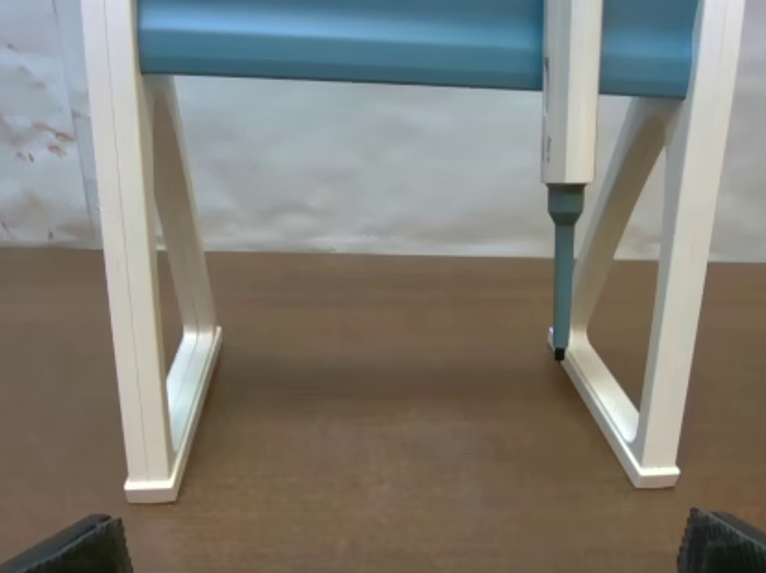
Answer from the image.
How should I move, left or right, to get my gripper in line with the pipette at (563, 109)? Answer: right
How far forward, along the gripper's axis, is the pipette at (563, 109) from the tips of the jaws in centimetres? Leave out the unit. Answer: 21.7
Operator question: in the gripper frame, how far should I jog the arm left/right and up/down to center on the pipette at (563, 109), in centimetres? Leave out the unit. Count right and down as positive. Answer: (6.6, -3.4)
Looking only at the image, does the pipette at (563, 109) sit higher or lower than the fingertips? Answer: higher
